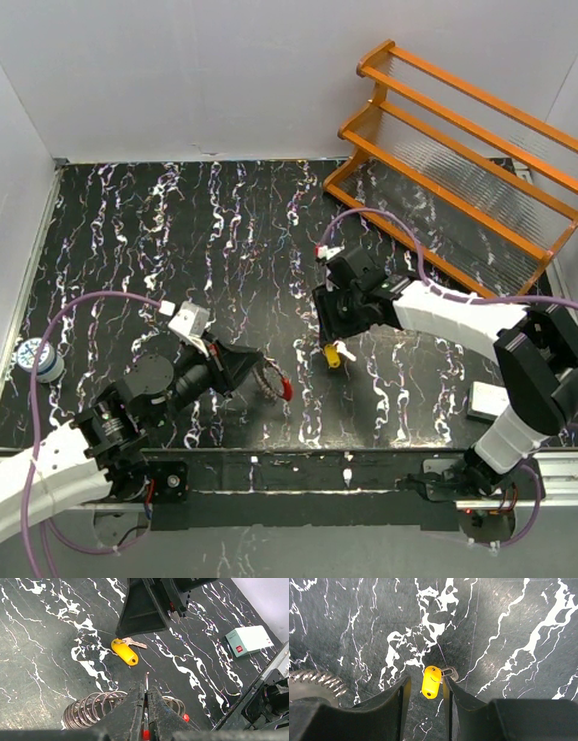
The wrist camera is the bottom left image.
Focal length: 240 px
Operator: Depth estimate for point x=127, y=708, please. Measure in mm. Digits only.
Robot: 99
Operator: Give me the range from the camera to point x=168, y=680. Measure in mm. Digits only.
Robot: 378
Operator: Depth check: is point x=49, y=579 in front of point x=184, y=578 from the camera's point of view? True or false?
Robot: False
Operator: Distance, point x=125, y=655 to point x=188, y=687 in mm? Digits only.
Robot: 120
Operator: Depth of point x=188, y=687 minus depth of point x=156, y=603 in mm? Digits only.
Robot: 139
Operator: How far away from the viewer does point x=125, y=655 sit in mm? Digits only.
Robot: 352
